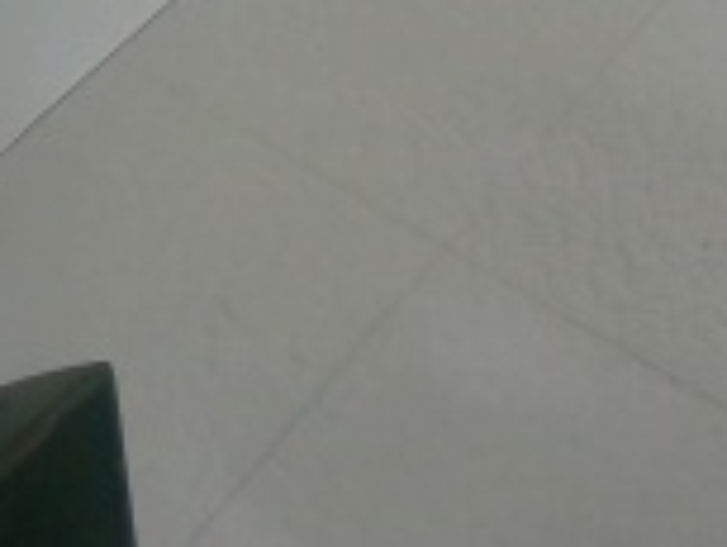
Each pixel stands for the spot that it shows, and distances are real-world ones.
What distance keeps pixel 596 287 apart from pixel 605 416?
1.08 inches

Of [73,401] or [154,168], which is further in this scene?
[154,168]

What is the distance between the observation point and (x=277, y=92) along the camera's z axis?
24.4 cm

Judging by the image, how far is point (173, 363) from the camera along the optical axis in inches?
8.30

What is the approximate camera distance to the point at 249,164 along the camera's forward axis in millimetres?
234

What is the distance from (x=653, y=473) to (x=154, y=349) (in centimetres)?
10.1

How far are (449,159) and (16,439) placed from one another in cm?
15.2

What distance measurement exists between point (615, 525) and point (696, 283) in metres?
0.051

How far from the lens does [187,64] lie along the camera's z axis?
0.256 m

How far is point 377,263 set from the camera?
8.36 inches

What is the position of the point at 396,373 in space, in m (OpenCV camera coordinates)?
(0.007, 0.019, 0.197)

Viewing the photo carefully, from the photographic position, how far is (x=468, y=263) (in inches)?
8.14

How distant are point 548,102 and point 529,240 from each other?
36 millimetres

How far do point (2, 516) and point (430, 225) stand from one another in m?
0.145

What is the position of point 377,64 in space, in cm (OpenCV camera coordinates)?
(0.4, -4.8, 24.2)

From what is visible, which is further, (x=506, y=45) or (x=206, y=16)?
(x=206, y=16)

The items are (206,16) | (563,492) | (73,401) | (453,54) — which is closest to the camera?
(73,401)

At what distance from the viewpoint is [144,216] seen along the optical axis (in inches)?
9.18

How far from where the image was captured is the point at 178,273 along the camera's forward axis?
22.3 cm

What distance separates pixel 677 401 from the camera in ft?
0.591

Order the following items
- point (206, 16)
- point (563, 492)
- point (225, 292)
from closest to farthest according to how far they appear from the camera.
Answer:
point (563, 492)
point (225, 292)
point (206, 16)

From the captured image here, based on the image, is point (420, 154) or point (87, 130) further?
point (87, 130)

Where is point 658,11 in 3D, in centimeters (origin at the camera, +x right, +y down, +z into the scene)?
(6.7, -6.0, 23.2)
